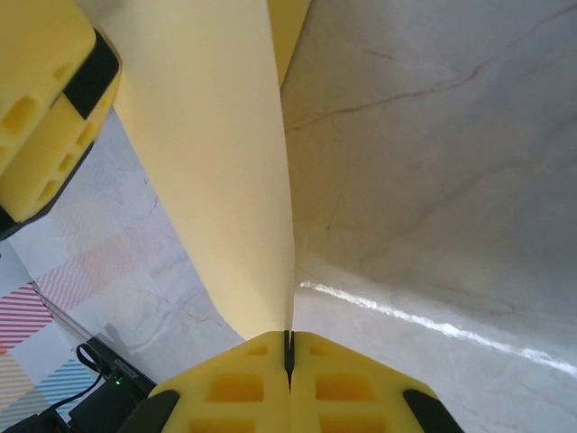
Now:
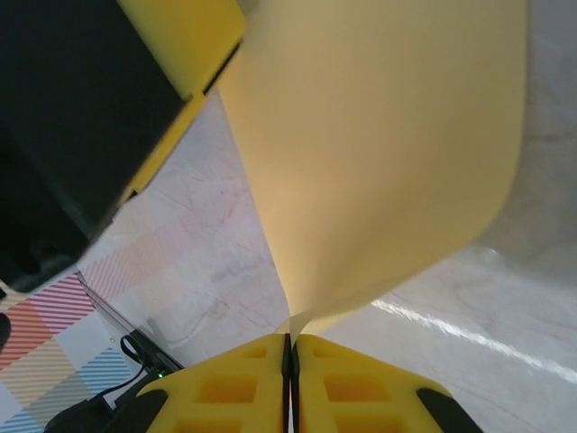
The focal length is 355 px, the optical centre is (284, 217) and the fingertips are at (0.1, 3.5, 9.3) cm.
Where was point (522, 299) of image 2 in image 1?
[418, 267]
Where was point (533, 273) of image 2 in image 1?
[423, 239]
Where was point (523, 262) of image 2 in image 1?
[412, 230]
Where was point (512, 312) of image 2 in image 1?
[411, 281]
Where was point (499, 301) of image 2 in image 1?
[399, 271]
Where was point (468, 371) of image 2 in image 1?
[384, 347]
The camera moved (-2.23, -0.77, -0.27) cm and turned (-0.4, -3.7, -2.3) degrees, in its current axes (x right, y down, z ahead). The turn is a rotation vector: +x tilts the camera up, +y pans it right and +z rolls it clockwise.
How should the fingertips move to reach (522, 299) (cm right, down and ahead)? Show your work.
Match in image 1: (418, 267)
Lens distortion: small
Without the rotation = (418, 267) rotated by (0.4, 3.7, 2.3) degrees = (443, 272)
Disparity in x = 443 − 522 = -79 px
Pixels from centre = 443 − 284 = 159 px
Depth = (focal length × move right − pixels from centre × move ahead) ÷ disparity = (355 × (-2.23) − 159 × (-0.27)) ÷ (-79) = (-791.65 − (-42.93)) ÷ (-79) = -748.72 ÷ (-79) = 9.5 cm
Right of the camera = (x − centre x) × depth ÷ focal length = (522 − 284) × 9.5 ÷ 355 = 6.4 cm
Down from the camera = (y − centre y) × depth ÷ focal length = (299 − 217) × 9.5 ÷ 355 = 2.2 cm
From the fingertips = (right, down, depth) − fingertips = (6.4, 2.2, 9.5) − (0.1, 3.5, 9.3) = (6.3, -1.3, 0.2) cm
Between the fingers? no
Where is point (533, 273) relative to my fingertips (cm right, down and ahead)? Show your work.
Match in image 1: (423, 239)
Lens distortion: small
Without the rotation = (423, 239) rotated by (0.4, 3.7, 2.3) degrees = (449, 243)
Disparity in x = 449 − 533 = -84 px
Pixels from centre = 449 − 284 = 165 px
Depth = (focal length × move right − pixels from centre × move ahead) ÷ disparity = (355 × (-2.23) − 165 × (-0.27)) ÷ (-84) = (-791.65 − (-44.55)) ÷ (-84) = -747.1 ÷ (-84) = 8.9 cm
Right of the camera = (x − centre x) × depth ÷ focal length = (533 − 284) × 8.9 ÷ 355 = 6.2 cm
Down from the camera = (y − centre y) × depth ÷ focal length = (273 − 217) × 8.9 ÷ 355 = 1.4 cm
From the fingertips = (right, down, depth) − fingertips = (6.2, 1.4, 8.9) − (0.1, 3.5, 9.3) = (6.1, -2.1, -0.4) cm
Between the fingers? no
